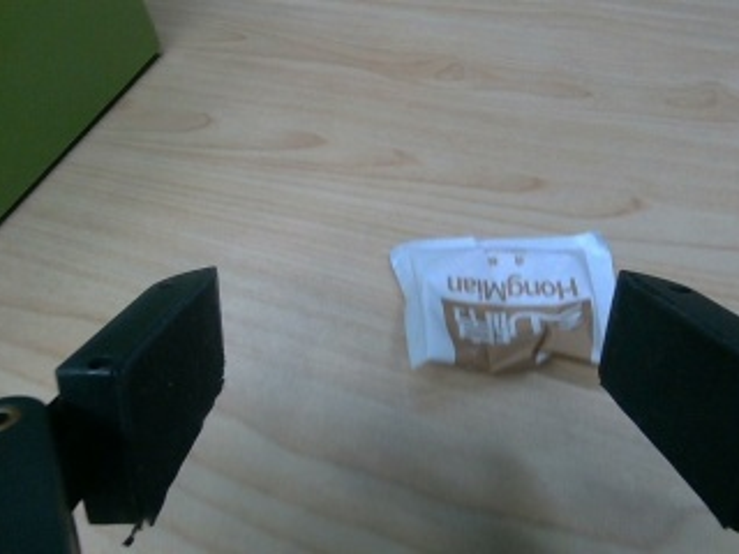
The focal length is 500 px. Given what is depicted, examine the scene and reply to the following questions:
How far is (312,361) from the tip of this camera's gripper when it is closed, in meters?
0.04

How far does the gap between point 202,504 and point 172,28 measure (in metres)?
0.23

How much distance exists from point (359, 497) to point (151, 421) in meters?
0.07

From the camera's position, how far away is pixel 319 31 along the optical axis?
0.24 metres

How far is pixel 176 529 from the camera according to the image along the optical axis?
0.12 m

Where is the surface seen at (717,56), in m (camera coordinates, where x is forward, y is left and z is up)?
(0.217, -0.150, 0.095)

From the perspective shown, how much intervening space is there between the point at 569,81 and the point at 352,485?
18.3cm

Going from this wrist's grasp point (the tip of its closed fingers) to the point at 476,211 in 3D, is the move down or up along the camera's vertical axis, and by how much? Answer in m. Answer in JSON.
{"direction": "up", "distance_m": 0.029}

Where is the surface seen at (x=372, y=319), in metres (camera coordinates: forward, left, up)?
(0.149, -0.001, -0.013)

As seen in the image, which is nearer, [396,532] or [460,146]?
[396,532]

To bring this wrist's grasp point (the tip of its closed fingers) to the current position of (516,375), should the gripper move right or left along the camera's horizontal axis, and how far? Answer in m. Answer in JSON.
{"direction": "right", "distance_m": 0.033}

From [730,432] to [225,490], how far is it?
105 millimetres

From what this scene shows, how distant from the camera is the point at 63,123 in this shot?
0.19 meters

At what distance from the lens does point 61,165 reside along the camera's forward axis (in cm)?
19.5

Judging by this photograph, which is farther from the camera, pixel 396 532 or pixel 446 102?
pixel 446 102

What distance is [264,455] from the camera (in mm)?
127

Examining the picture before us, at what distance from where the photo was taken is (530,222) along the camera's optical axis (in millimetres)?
168

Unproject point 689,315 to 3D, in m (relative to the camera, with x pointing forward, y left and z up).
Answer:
(0.077, -0.049, -0.006)

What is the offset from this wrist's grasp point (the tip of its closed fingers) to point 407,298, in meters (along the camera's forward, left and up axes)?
(0.035, -0.004, 0.000)

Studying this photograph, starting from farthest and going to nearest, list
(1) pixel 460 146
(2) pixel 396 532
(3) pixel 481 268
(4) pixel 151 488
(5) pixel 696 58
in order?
1. (5) pixel 696 58
2. (1) pixel 460 146
3. (3) pixel 481 268
4. (2) pixel 396 532
5. (4) pixel 151 488

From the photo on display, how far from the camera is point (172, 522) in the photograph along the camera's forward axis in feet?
0.39

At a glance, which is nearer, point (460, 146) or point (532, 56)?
point (460, 146)

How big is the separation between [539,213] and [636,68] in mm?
100

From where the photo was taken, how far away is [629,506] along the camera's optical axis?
117 millimetres

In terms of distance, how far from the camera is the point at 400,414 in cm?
13.2

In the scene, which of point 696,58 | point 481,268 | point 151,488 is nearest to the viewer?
point 151,488

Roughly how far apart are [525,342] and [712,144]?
0.12 meters
